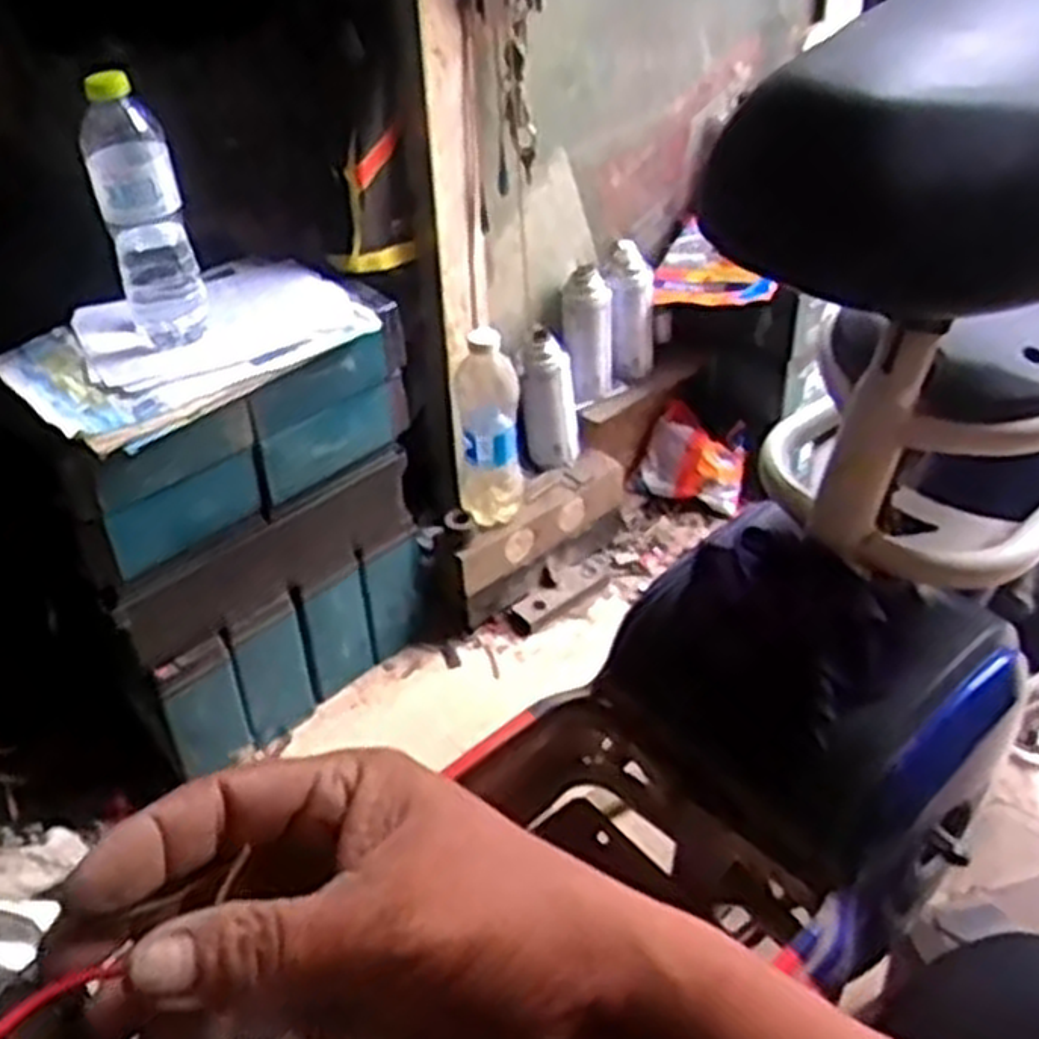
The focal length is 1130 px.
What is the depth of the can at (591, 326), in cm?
127.2
